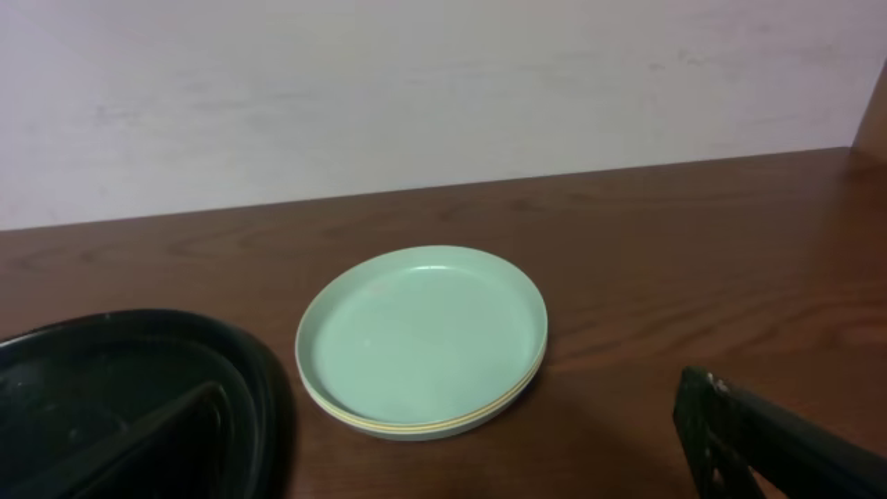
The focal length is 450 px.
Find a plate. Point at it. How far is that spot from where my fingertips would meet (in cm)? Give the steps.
Where the fingertips would meet: pixel (438, 412), depth ≈ 9.5 cm
Plate: pixel (423, 327), depth ≈ 35.0 cm
Forward = object depth - fingertip depth = 35.0 - 9.5 = 25.5 cm
Right of the fingertips ≈ -1.2 cm
Down from the fingertips ≈ 2.7 cm
Straight-line distance = sqrt(forward^2 + right^2 + down^2) = sqrt(25.5^2 + (-1.2)^2 + 2.7^2) = 25.7 cm
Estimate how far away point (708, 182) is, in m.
0.54
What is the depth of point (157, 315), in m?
0.39
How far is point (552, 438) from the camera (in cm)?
26.9
